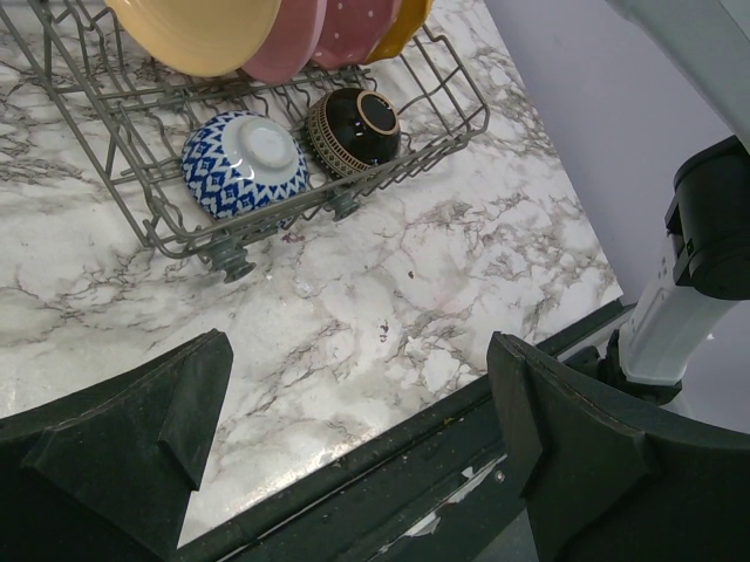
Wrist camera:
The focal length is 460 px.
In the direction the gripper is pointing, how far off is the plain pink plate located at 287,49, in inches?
14.2 inches forward.

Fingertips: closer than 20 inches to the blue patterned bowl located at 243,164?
yes

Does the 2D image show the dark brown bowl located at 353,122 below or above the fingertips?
The dark brown bowl located at 353,122 appears above the fingertips in the 2D image.

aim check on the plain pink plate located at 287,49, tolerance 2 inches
no

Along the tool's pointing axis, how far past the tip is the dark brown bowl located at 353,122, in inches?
About 13.6 inches along the axis.

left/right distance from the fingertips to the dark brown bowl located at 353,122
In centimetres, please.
1.9 centimetres left.

